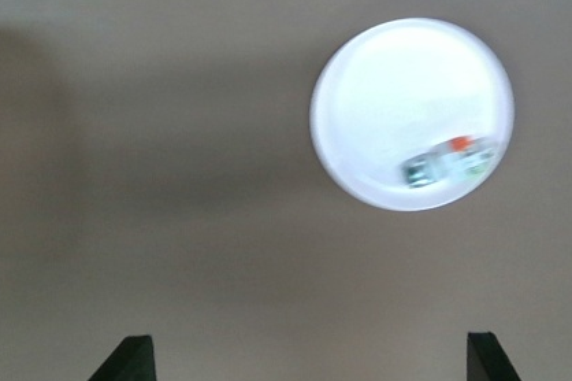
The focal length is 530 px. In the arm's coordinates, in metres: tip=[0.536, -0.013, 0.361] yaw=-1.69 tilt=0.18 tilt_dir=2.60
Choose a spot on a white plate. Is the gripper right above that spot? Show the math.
White plate: pixel (378, 93)
Going straight down, the gripper lands at: (358, 108)
Offset right in the picture ≈ 0.019 m
Offset up in the picture ≈ 0.013 m
Picture right, in the arm's axes = (cos(yaw), sin(yaw)) = (cos(-1.69), sin(-1.69)) = (-0.119, -0.993)
Picture up, in the arm's axes = (-sin(yaw), cos(yaw)) = (0.993, -0.119)
Move = offset right × picture right + offset up × picture up = 0.019 × (-0.119, -0.993) + 0.013 × (0.993, -0.119) = (0.011, -0.020) m
New position = tip + move = (0.536, -0.013) + (0.011, -0.020) = (0.547, -0.033) m
Length of the move = √(0.011² + (-0.020)²) = 0.023 m
Lined up (within 0.02 m)? 0.023 ≥ 0.02, so no
